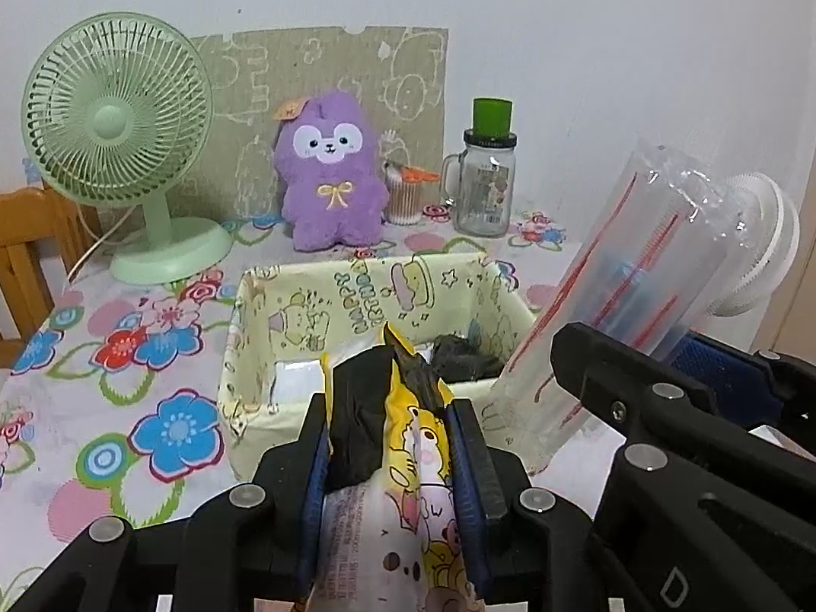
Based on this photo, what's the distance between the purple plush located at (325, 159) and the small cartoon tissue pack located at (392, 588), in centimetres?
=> About 55.8 cm, straight-line.
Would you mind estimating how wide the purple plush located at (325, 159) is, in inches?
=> Approximately 4.9 in.
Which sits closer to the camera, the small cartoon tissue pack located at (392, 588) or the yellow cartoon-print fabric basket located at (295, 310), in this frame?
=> It looks like the small cartoon tissue pack is nearer.
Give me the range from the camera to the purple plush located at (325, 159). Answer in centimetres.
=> Depth: 57.6 cm.
